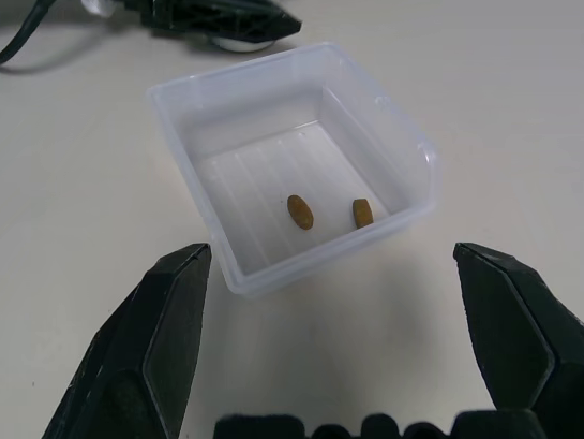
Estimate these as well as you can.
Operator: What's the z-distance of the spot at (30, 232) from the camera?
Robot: I'd say 212 millimeters.
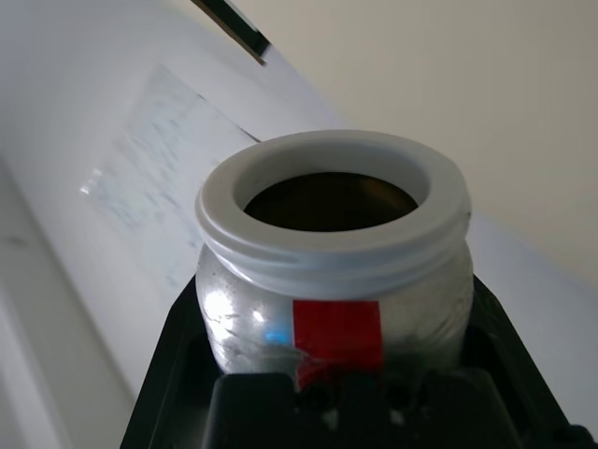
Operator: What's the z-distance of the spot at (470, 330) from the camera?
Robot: I'd say 80 millimeters.
